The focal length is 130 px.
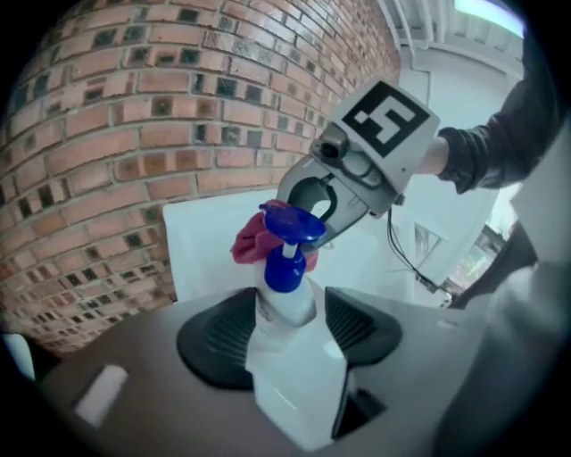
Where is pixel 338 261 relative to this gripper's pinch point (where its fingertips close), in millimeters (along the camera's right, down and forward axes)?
(118, 35, 202)

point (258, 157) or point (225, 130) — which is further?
point (258, 157)

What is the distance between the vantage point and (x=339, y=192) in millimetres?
126

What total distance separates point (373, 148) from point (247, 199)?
1.235ft

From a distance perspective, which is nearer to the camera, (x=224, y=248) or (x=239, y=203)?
(x=224, y=248)

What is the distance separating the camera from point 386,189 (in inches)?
4.06

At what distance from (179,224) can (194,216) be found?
0.042m

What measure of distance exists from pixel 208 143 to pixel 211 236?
0.230 metres

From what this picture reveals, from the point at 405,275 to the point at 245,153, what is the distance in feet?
1.927

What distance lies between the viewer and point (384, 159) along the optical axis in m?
0.079

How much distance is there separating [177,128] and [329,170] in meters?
0.334

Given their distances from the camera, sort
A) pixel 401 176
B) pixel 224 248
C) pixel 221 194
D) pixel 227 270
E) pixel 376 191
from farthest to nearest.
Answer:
1. pixel 221 194
2. pixel 224 248
3. pixel 227 270
4. pixel 376 191
5. pixel 401 176

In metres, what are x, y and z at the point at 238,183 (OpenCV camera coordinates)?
(-0.148, -0.131, 0.389)

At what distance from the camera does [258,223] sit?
0.120 meters

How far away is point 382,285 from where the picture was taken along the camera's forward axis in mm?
271

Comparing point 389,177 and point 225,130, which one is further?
point 225,130

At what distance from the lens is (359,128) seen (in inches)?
3.36

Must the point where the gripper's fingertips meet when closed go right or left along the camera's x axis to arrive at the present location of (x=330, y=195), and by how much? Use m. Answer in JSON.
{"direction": "right", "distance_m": 0.037}

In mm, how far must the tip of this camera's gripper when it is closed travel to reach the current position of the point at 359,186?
109

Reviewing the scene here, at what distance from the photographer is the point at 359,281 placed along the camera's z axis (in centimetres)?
27.2

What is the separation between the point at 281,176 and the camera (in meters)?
0.492

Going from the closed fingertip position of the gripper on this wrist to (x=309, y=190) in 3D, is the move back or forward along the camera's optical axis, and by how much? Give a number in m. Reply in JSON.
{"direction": "forward", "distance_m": 0.050}

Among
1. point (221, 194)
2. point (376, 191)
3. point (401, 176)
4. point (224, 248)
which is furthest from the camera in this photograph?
point (221, 194)

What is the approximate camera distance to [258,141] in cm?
35.8

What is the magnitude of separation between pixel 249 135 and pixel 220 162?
4.44 inches

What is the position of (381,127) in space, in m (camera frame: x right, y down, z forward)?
(0.070, -0.074, 0.074)

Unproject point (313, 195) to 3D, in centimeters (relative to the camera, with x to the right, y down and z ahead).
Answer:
(3.4, -4.0, 16.8)
